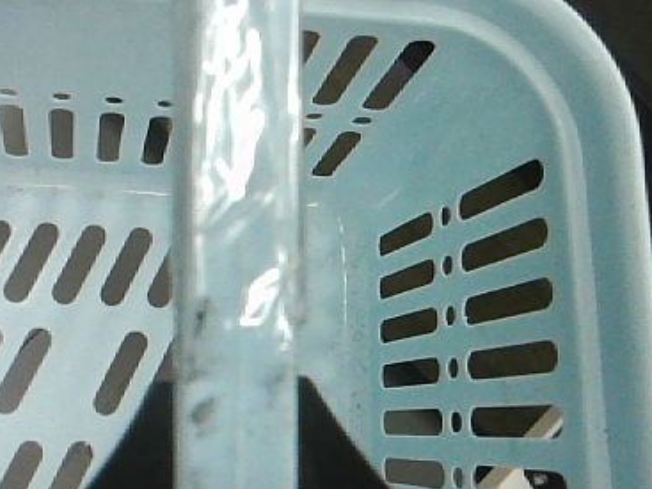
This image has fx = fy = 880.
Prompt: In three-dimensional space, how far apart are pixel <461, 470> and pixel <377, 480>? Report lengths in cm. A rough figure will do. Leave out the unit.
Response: 20

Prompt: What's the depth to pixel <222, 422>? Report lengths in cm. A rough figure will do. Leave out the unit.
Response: 9

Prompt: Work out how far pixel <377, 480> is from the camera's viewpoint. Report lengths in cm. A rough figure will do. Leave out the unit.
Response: 9

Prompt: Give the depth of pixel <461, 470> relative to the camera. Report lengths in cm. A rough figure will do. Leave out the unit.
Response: 28

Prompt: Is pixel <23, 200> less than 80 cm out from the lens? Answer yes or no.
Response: yes

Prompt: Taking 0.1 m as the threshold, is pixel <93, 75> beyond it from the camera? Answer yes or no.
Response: yes

